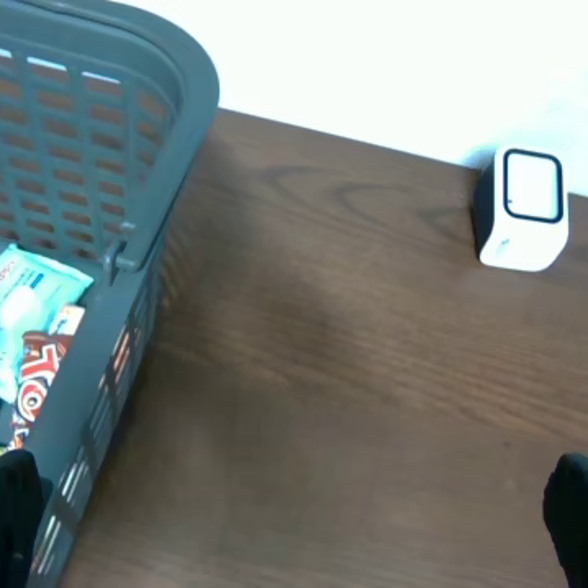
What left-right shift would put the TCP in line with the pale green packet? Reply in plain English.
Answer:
The side-to-side move that centers the gripper on the pale green packet is 22.3 centimetres left.
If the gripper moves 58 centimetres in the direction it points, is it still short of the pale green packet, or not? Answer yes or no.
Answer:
No
